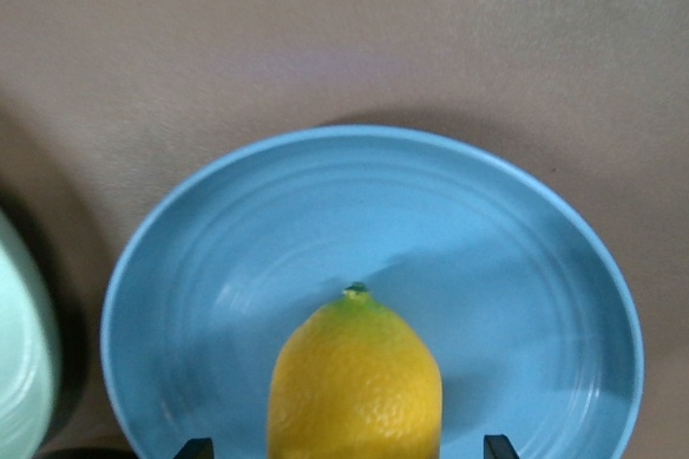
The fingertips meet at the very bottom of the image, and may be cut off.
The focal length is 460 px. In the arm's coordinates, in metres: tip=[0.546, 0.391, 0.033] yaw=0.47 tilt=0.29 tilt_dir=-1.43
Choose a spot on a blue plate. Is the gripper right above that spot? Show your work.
Blue plate: pixel (531, 299)
Spot straight below the gripper: (350, 443)
Offset right in the image ≈ 0.062 m
Offset up in the image ≈ 0.048 m
Image right, in the arm's axes = (cos(yaw), sin(yaw)) = (cos(0.47), sin(0.47)) = (0.892, 0.453)
Image up, in the arm's axes = (-sin(yaw), cos(yaw)) = (-0.453, 0.892)
Move = offset right × image right + offset up × image up = 0.062 × (0.892, 0.453) + 0.048 × (-0.453, 0.892) = (0.034, 0.071) m
Goal = tip + move = (0.546, 0.391) + (0.034, 0.071) = (0.580, 0.462) m
Distance to move = √(0.034² + 0.071²) = 0.079 m
Lined up (within 0.02 m)? 0.079 ≥ 0.02, so no
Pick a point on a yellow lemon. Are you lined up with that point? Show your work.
Yellow lemon: pixel (354, 419)
Spot straight below the gripper: (350, 443)
Offset right in the image ≈ 0.005 m
Offset up in the image ≈ 0.027 m
Image right, in the arm's axes = (cos(yaw), sin(yaw)) = (cos(0.47), sin(0.47)) = (0.892, 0.453)
Image up, in the arm's axes = (-sin(yaw), cos(yaw)) = (-0.453, 0.892)
Move = offset right × image right + offset up × image up = 0.005 × (0.892, 0.453) + 0.027 × (-0.453, 0.892) = (-0.008, 0.026) m
Goal = tip + move = (0.546, 0.391) + (-0.008, 0.026) = (0.538, 0.417) m
Distance to move = √((-0.008)² + 0.026²) = 0.027 m
Lined up (within 0.02 m)? 0.027 ≥ 0.02, so no
